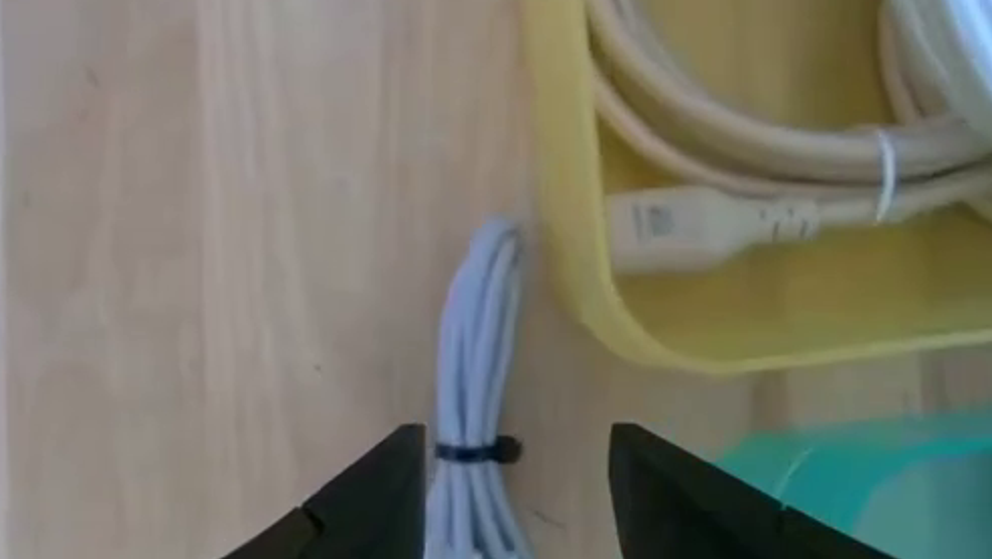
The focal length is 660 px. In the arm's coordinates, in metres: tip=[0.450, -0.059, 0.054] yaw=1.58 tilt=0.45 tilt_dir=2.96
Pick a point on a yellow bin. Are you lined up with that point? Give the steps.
Yellow bin: at (930, 283)
Going straight down, the gripper lands at: (486, 433)
Gap right in the picture ≈ 0.117 m
Gap up in the picture ≈ 0.037 m
Picture right, in the arm's axes = (cos(yaw), sin(yaw)) = (cos(1.58), sin(1.58)) = (-0.009, 1.000)
Picture up, in the arm's axes = (-sin(yaw), cos(yaw)) = (-1.000, -0.009)
Move = gap right * picture right + gap up * picture up = 0.117 * (-0.009, 1.000) + 0.037 * (-1.000, -0.009) = (-0.038, 0.117) m
Target = tip + move = (0.450, -0.059) + (-0.038, 0.117) = (0.412, 0.058) m
Length of the move = sqrt((-0.038)^2 + 0.117^2) = 0.123 m
Lined up (within 0.02 m)? 0.123 >= 0.02, so no
